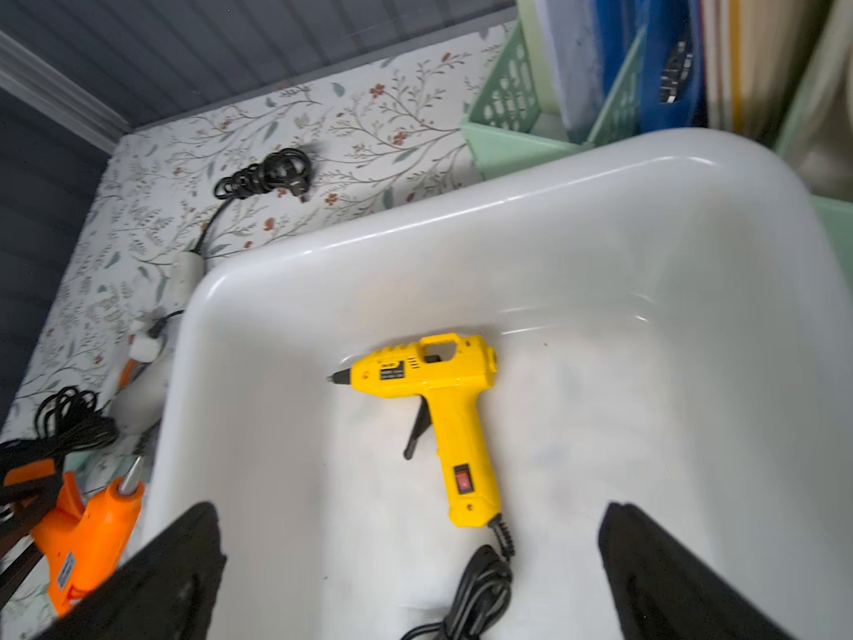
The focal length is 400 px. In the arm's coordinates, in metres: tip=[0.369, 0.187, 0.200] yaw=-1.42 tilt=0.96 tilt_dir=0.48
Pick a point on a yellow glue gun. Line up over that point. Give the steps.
Yellow glue gun: pixel (439, 393)
Spot straight below the gripper: (542, 504)
Error right in the picture ~ -0.055 m
Error up in the picture ~ 0.062 m
Picture right, in the arm's axes = (cos(yaw), sin(yaw)) = (cos(-1.42), sin(-1.42)) = (0.150, -0.989)
Picture up, in the arm's axes = (-sin(yaw), cos(yaw)) = (0.989, 0.150)
Move = error right * picture right + error up * picture up = -0.055 * (0.150, -0.989) + 0.062 * (0.989, 0.150) = (0.053, 0.064) m
Goal = tip + move = (0.369, 0.187) + (0.053, 0.064) = (0.422, 0.251) m
Length of the move = sqrt(0.053**2 + 0.064**2) = 0.083 m
Lined up to begin with (within 0.02 m)? 0.083 >= 0.02, so no
